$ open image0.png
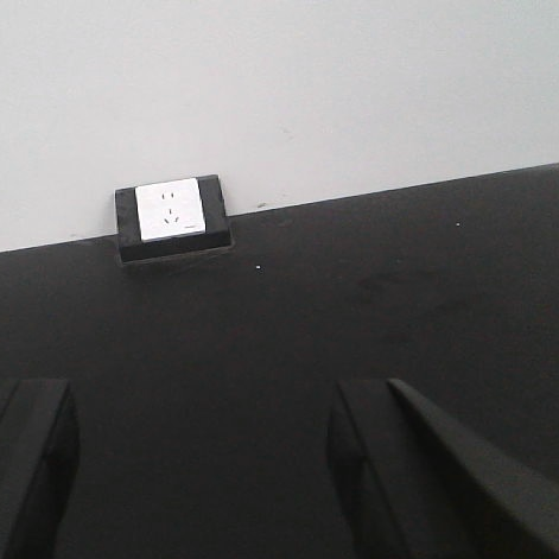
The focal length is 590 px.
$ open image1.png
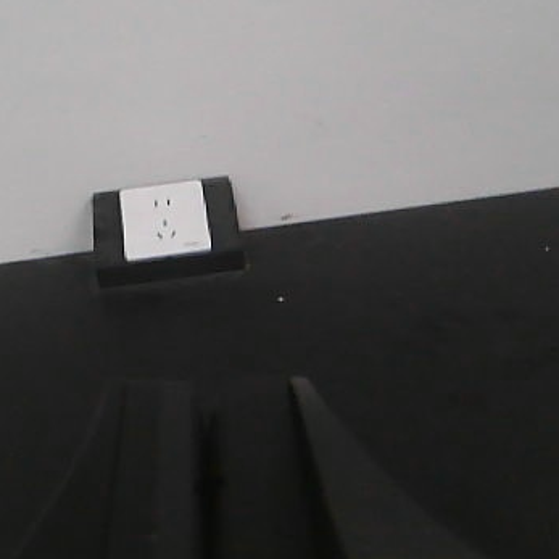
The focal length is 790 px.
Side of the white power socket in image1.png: left.
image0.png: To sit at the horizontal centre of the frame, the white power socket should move right.
